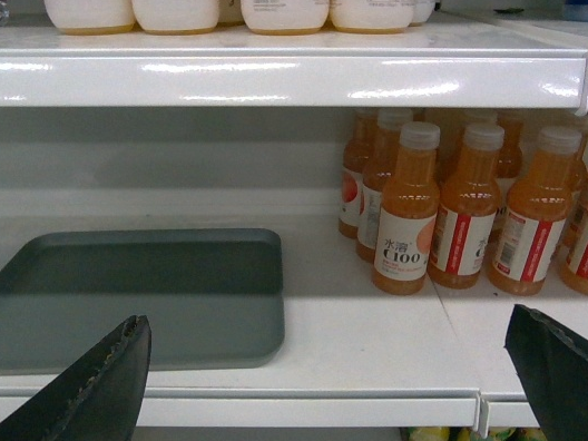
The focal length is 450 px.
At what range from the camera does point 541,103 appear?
26.4 centimetres

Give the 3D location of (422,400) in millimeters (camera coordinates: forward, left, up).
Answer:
(401, -116, -162)

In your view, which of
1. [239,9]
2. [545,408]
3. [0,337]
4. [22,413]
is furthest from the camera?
[0,337]

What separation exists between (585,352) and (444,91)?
0.215 metres

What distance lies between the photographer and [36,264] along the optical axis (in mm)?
570

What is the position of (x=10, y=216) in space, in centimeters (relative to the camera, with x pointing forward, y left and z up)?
(68.1, 43.6, 0.6)

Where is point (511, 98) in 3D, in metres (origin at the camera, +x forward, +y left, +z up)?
(0.270, -0.131, 0.073)

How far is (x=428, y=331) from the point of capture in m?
0.471

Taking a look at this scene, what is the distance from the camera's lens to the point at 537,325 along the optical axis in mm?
92

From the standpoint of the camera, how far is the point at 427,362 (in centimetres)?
43.3

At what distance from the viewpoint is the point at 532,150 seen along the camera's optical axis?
511 mm

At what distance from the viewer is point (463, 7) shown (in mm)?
586

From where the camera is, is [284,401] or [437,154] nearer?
[284,401]

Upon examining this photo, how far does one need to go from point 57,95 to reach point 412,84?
0.208m

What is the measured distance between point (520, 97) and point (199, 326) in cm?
35.8

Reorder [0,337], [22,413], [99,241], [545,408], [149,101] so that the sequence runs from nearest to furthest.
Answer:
[22,413]
[545,408]
[149,101]
[0,337]
[99,241]

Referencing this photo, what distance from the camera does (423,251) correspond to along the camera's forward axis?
1.650 feet

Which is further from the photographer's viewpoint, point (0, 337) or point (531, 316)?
point (0, 337)

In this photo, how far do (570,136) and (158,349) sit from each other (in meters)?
0.464

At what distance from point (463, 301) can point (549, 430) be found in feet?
1.481

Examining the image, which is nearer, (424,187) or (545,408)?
(545,408)

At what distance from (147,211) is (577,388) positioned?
0.656 m

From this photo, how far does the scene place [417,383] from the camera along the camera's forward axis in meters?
0.411
